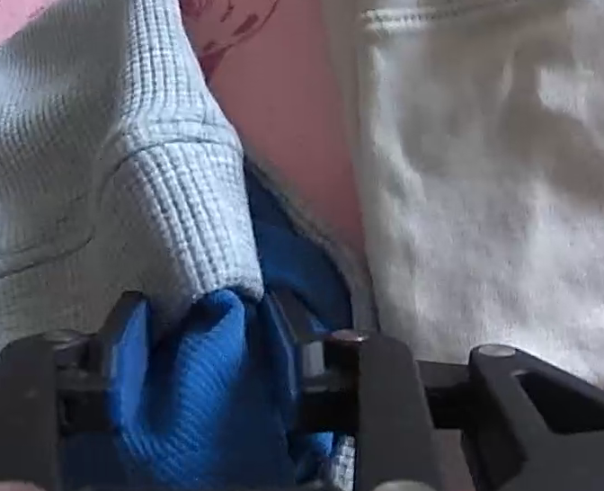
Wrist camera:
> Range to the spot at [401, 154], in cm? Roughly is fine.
15 centimeters
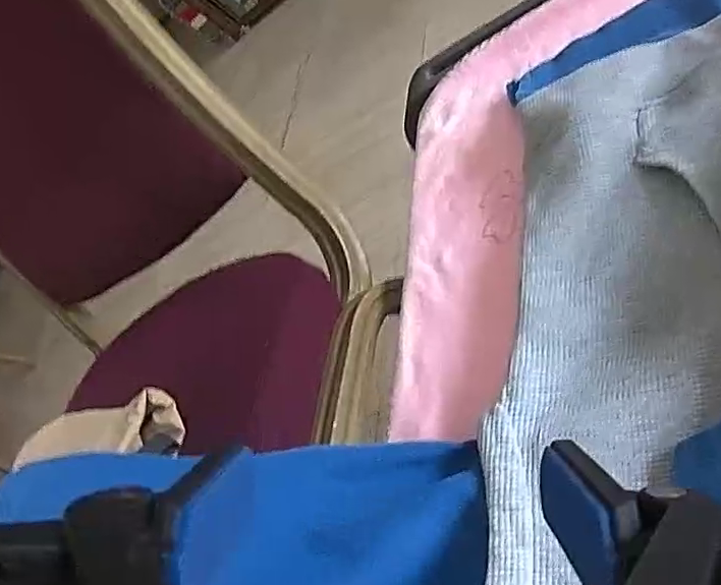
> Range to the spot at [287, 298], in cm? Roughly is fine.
53 centimeters
